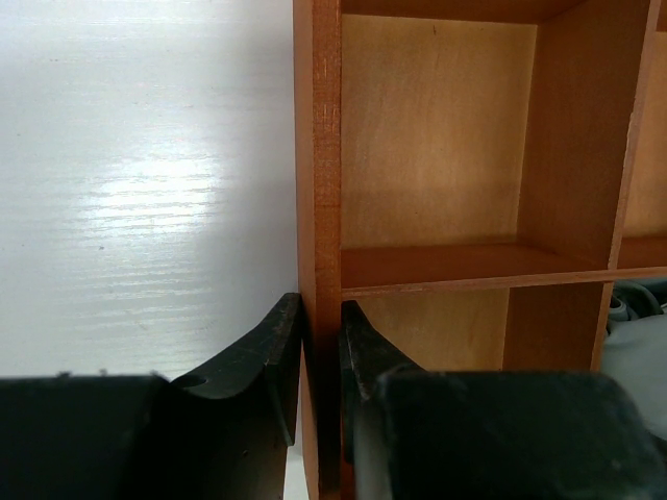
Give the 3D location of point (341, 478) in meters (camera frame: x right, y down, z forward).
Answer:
(0.001, 0.060, 0.109)

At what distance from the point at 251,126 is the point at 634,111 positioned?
110 mm

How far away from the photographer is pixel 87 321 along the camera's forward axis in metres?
0.14

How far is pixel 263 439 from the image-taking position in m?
0.07

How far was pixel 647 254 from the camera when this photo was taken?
5.30 inches

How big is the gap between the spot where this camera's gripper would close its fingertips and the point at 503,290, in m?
0.07

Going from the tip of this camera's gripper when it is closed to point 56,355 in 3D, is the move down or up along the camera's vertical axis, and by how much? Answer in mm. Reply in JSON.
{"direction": "down", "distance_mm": 19}

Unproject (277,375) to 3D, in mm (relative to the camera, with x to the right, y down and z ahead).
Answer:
(-11, 23, 78)

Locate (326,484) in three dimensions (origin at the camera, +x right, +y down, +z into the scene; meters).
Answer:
(-0.003, 0.061, 0.108)

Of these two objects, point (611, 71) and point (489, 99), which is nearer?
point (611, 71)

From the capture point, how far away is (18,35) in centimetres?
11.8

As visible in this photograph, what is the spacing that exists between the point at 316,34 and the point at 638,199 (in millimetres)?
149

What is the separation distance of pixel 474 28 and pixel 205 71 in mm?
89

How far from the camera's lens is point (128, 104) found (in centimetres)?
12.7

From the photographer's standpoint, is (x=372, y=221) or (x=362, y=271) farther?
(x=372, y=221)

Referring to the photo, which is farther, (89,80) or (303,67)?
(89,80)

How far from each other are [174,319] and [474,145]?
0.403 feet

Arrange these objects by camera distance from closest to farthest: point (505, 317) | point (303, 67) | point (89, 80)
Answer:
point (303, 67), point (89, 80), point (505, 317)

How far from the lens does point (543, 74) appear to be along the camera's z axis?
0.443 ft

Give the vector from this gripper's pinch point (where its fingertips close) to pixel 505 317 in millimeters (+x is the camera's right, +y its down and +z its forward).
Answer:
(73, 8, 11)

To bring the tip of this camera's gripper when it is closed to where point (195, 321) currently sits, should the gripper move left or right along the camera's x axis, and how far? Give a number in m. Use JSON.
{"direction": "left", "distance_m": 0.045}

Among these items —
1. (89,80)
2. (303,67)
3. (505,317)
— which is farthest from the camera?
(505,317)

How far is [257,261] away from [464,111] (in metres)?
0.09

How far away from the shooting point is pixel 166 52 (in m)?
0.13

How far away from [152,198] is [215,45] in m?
0.05

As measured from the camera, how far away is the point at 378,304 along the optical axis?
15.0 centimetres

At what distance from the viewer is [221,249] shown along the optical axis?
0.14m
